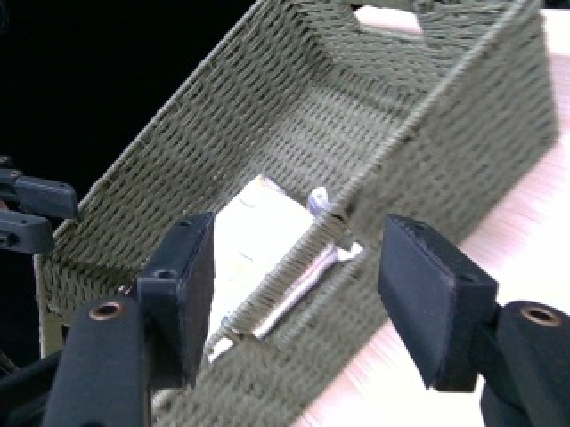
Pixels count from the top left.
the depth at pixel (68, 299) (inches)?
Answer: 14.1 in.
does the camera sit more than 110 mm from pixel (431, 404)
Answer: Yes.
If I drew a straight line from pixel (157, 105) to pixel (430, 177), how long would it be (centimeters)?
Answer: 89.4 cm.
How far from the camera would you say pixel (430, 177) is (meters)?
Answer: 0.230 m.
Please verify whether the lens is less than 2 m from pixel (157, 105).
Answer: Yes.
